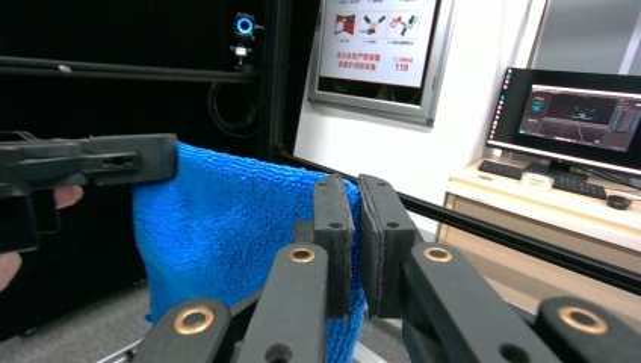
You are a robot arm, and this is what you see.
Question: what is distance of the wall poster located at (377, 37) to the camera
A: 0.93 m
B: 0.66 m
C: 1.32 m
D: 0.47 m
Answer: C

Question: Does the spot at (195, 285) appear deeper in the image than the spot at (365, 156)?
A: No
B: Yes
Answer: A

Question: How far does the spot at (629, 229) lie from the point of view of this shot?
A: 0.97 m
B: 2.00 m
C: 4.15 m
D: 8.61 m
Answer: A

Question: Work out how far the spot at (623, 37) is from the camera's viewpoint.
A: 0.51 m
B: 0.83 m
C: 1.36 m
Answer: C

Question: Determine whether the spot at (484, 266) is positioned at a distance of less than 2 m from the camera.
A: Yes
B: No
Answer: A

